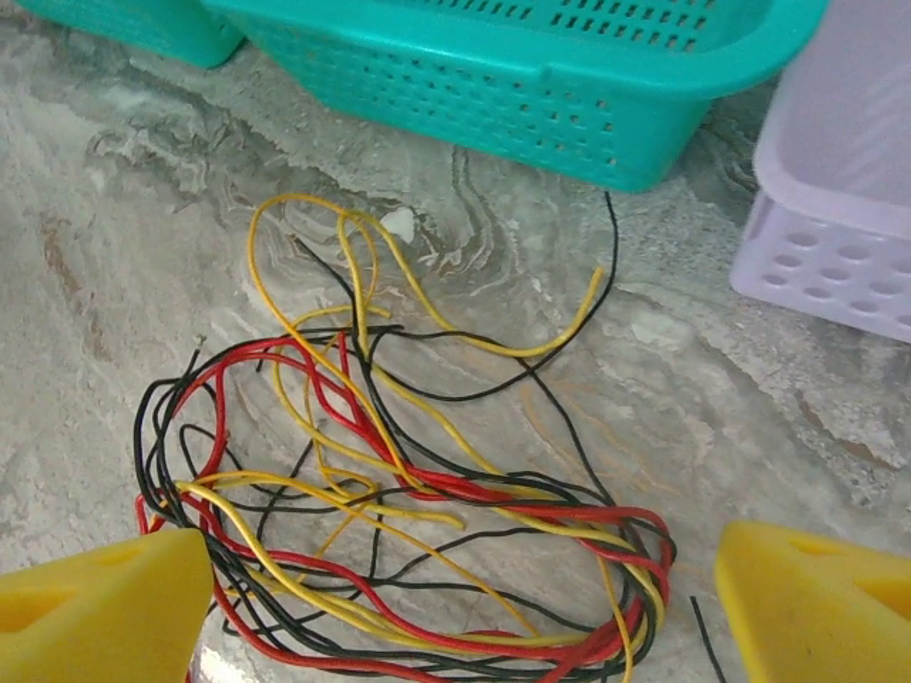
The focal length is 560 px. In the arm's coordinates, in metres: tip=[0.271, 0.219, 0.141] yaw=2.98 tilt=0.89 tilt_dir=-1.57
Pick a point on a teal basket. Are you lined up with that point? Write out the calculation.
Teal basket: at (541, 73)
Where the gripper would land if lowered straight down: (532, 575)
Gap right in the picture ≈ 0.022 m
Gap up in the picture ≈ 0.127 m
Picture right, in the arm's axes = (cos(yaw), sin(yaw)) = (cos(2.98), sin(2.98)) = (-0.987, 0.161)
Picture up, in the arm's axes = (-sin(yaw), cos(yaw)) = (-0.161, -0.987)
Move = gap right * picture right + gap up * picture up = 0.022 * (-0.987, 0.161) + 0.127 * (-0.161, -0.987) = (-0.042, -0.122) m
Target = tip + move = (0.271, 0.219) + (-0.042, -0.122) = (0.229, 0.097) m
Distance to move = sqrt((-0.042)^2 + (-0.122)^2) = 0.129 m
Lined up (within 0.02 m)? 0.129 >= 0.02, so no
